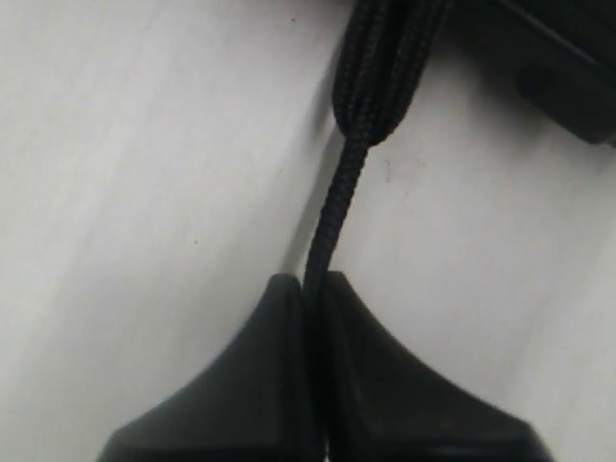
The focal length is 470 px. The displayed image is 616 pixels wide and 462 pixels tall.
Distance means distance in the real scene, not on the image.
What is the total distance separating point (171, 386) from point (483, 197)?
12.0 cm

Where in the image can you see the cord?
[336, 207]

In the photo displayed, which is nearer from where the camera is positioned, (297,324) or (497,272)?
(297,324)

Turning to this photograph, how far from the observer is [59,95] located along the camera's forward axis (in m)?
0.15

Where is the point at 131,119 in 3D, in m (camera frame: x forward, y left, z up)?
(0.150, 0.055, 0.028)

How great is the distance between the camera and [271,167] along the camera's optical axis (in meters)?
0.15

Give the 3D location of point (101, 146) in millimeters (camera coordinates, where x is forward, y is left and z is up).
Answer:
(149, 64, 20)

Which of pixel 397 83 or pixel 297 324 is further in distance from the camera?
pixel 397 83

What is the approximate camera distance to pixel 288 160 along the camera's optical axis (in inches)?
6.10

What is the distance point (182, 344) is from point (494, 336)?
105 mm

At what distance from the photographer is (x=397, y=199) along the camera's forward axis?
0.16 metres

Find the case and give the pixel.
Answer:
(567, 77)

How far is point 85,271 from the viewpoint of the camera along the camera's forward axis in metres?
0.15

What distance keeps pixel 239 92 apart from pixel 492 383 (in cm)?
13.0

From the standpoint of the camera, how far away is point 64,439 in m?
0.15

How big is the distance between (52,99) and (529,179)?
0.515ft

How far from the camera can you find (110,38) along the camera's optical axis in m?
0.15

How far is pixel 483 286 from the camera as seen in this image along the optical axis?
16.3 centimetres
